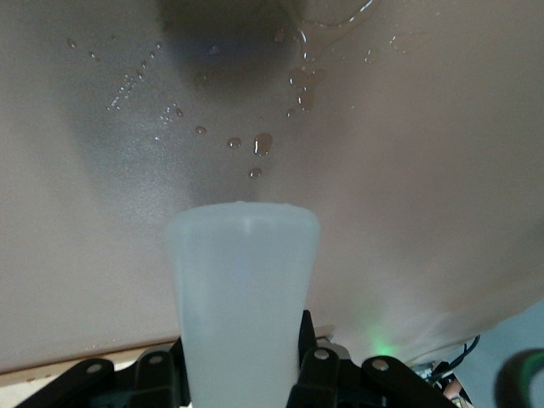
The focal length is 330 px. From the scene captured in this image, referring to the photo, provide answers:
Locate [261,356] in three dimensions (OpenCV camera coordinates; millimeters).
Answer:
(-4, 52, 114)

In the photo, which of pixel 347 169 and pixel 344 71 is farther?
pixel 347 169

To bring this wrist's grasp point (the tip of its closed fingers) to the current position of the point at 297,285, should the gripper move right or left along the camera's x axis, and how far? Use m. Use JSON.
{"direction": "right", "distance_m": 0.020}

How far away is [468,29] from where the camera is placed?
0.199m

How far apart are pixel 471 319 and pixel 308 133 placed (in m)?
0.794

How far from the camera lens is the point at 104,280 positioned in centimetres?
28.8

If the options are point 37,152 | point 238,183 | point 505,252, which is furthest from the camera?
point 505,252

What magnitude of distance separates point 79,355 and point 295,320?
376 mm

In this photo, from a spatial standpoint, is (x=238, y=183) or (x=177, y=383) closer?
(x=177, y=383)

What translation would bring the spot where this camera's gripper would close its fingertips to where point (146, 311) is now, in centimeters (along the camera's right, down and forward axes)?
(-12.5, 5.3, 18.5)

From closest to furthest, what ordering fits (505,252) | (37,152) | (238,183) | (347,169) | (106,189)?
(37,152)
(106,189)
(238,183)
(347,169)
(505,252)

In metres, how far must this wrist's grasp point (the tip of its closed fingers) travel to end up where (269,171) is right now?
0.116

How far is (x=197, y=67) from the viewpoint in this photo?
17.3 cm

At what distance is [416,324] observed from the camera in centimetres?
68.8

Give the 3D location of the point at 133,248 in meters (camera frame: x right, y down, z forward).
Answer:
(-0.115, 0.035, 0.267)

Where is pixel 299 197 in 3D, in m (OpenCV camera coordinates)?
(0.021, -0.006, 0.275)

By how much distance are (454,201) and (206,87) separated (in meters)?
0.290

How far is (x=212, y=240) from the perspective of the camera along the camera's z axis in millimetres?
117

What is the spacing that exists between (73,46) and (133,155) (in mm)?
67

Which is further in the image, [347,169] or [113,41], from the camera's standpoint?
[347,169]

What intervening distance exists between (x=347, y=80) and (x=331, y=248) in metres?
0.194

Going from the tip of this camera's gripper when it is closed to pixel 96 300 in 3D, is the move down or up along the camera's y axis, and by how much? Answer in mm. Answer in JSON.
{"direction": "down", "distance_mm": 30}

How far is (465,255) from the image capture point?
0.472 metres

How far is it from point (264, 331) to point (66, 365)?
1.249ft

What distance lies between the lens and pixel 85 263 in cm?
26.5

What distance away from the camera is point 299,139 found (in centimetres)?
22.8

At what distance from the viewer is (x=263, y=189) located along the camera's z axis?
0.837 feet
